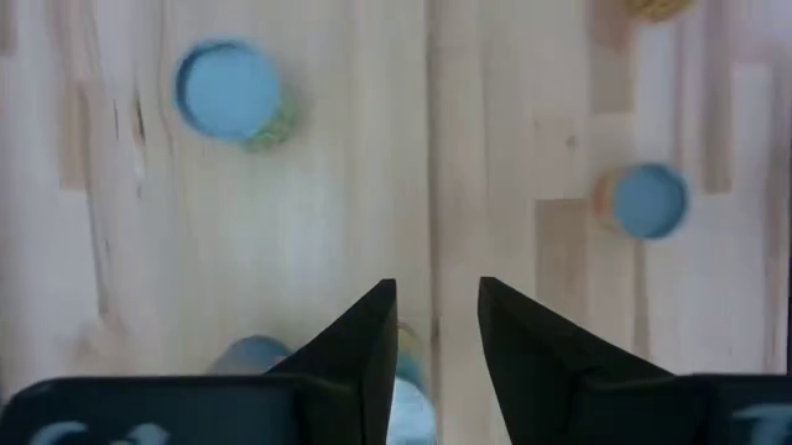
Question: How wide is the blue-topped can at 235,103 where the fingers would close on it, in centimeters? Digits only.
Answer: 8.1

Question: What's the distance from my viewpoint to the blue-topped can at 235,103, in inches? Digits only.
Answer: 9.9

